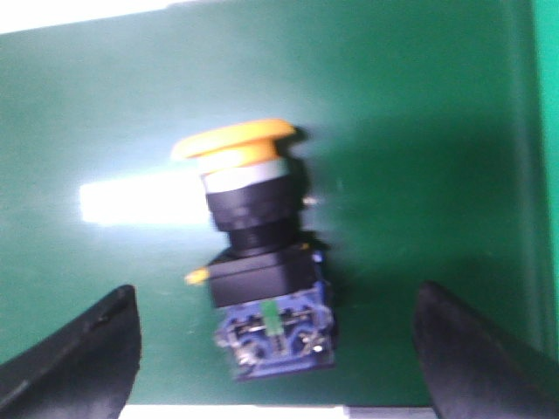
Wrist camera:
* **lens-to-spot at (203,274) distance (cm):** 14.8
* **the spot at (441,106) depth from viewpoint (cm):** 15.2
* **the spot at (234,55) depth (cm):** 16.0
